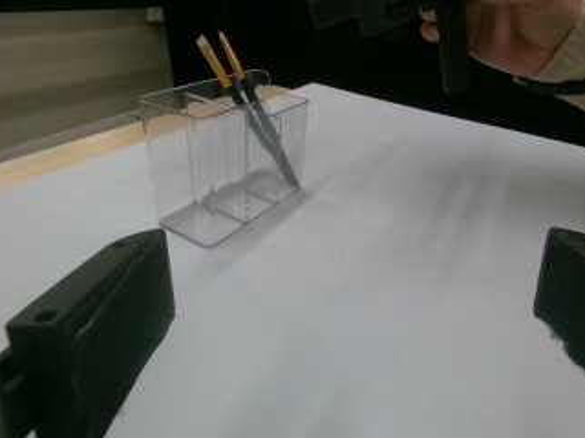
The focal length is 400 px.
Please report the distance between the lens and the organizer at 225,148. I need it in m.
About 0.266 m.
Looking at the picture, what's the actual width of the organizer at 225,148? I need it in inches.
5.2 in or so.
